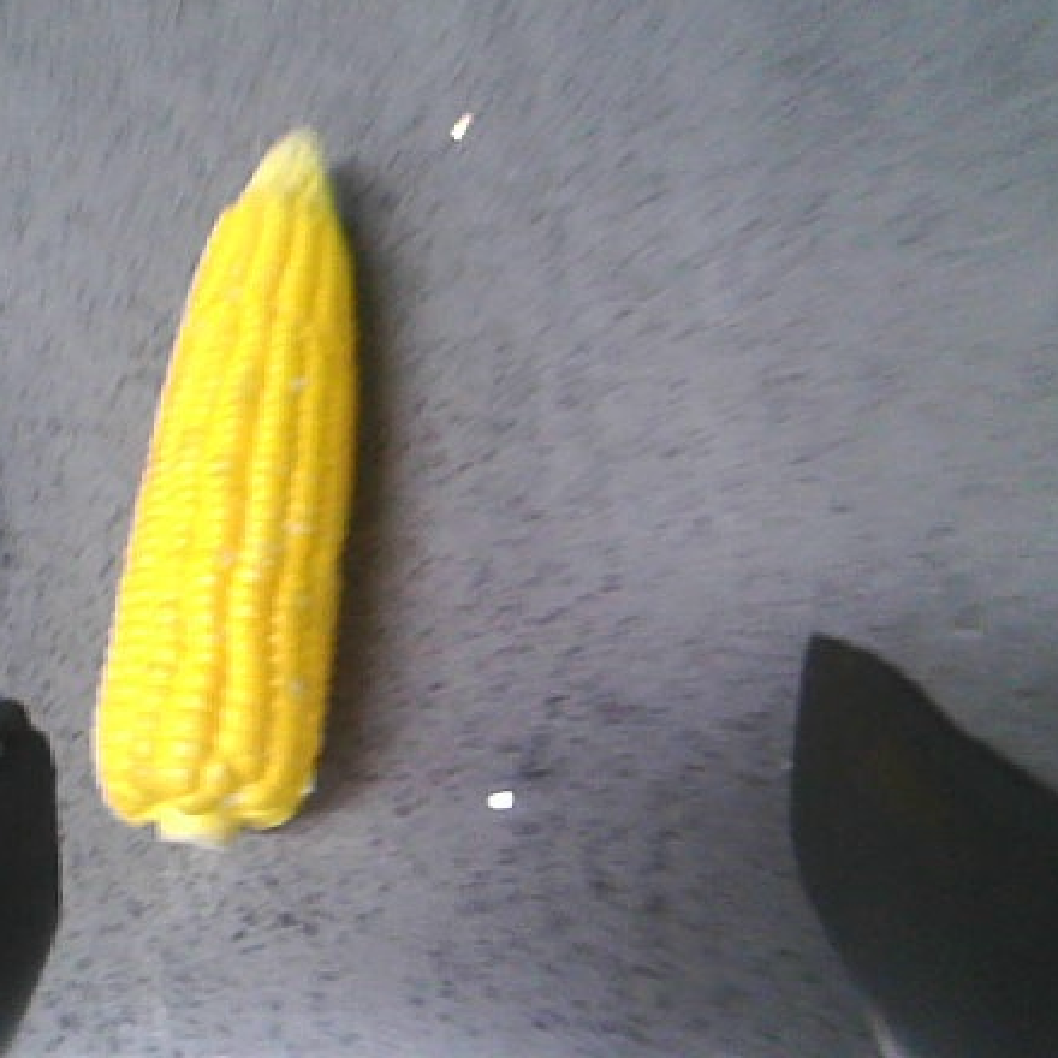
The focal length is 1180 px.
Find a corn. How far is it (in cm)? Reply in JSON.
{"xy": [210, 710], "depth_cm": 23.7}
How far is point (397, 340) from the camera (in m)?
0.321
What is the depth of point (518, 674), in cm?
27.5
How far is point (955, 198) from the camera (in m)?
0.303
